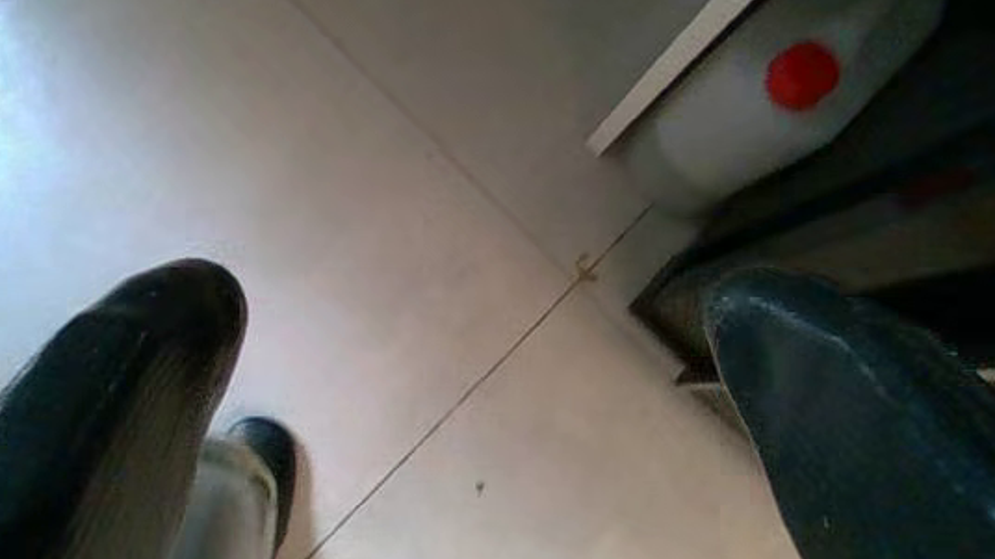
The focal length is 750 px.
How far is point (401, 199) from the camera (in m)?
0.714
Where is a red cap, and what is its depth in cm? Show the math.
Pixel: (804, 75)
Opposite edges: (779, 54), (822, 97)
Size in the image = sqrt((822 - 779)^2 + (97 - 54)^2) = 61 px
Actual size ≈ 4.2 cm
Distance = focal length * actual size / size in the image = 750 * 4.2 / 61 = 51.6 cm
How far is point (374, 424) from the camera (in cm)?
67.4
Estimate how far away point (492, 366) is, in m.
0.697
